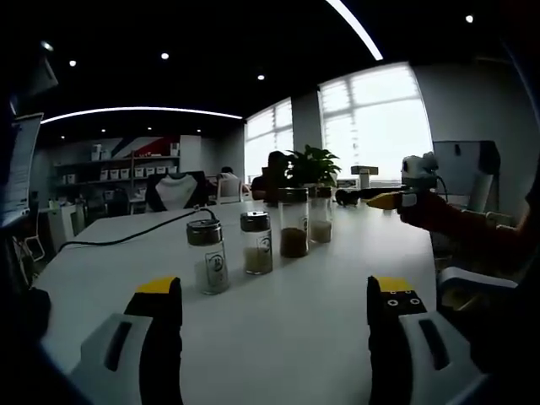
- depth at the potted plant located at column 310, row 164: 101.7 cm
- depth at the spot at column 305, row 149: 296.4 cm
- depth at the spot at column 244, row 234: 24.2 cm
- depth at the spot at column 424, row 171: 24.6 cm
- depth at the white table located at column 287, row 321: 14.4 cm
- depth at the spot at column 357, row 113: 222.2 cm
